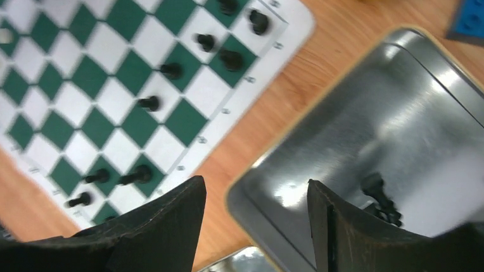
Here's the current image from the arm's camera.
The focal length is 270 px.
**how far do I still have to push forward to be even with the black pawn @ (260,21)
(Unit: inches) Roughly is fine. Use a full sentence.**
Along where the gripper points, the separation between its tips and the black pawn @ (260,21) is 5 inches.

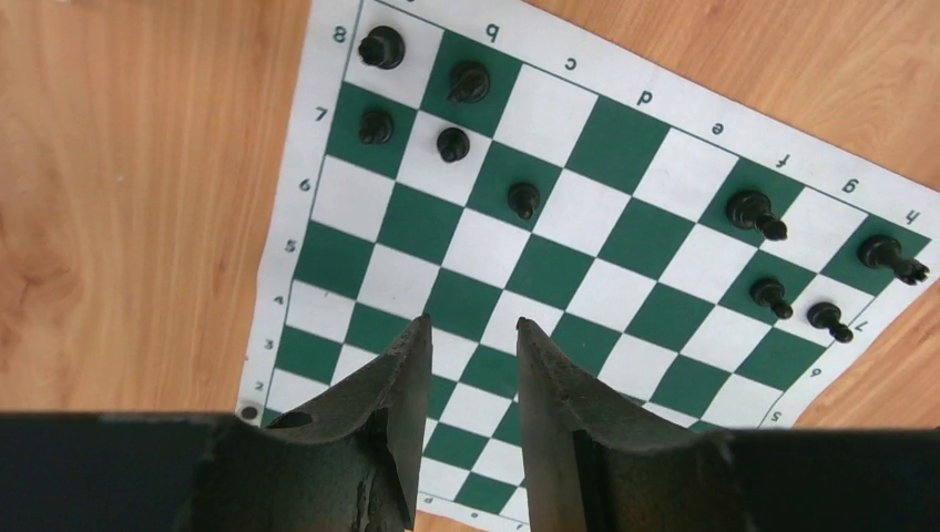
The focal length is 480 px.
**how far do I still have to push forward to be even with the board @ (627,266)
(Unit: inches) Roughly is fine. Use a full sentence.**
Along where the gripper points, the separation between its tips and the board is 3 inches.

